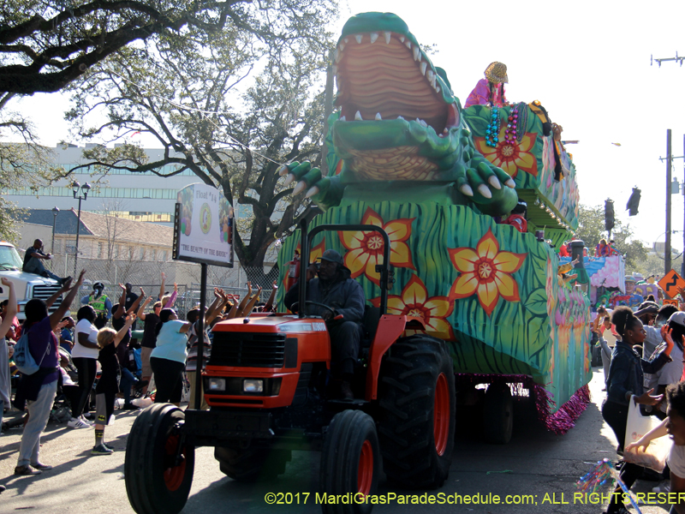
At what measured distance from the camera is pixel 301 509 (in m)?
5.32

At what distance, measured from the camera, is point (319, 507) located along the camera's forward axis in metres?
5.35

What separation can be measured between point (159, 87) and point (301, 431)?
1473 centimetres

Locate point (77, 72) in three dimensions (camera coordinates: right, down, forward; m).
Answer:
(-4.52, -3.15, 11.55)

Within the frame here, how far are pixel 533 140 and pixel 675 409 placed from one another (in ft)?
19.8

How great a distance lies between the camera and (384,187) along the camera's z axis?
7.94m

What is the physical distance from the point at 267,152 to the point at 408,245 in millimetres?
19492

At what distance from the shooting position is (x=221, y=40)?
12602 millimetres

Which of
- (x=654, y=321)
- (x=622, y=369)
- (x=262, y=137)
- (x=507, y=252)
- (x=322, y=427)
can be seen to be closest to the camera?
(x=322, y=427)

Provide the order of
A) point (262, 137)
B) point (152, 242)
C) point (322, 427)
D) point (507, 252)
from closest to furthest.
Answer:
point (322, 427) → point (507, 252) → point (262, 137) → point (152, 242)

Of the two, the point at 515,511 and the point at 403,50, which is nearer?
the point at 515,511

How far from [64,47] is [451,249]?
8.32 meters

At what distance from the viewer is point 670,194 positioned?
28047 mm

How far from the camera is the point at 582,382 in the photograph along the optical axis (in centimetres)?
1108

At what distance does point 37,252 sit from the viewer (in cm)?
1441

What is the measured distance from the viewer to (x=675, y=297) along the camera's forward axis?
1462 centimetres

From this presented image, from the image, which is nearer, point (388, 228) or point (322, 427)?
point (322, 427)

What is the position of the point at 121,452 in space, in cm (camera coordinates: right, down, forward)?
(-247, 218, 755)

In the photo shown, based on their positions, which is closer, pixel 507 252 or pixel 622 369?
pixel 622 369

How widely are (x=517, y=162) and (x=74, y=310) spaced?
16.9 meters

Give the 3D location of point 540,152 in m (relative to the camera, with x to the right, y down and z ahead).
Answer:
(2.68, -1.41, 9.16)

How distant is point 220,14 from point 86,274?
19026 mm

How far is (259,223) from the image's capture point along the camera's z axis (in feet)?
88.8
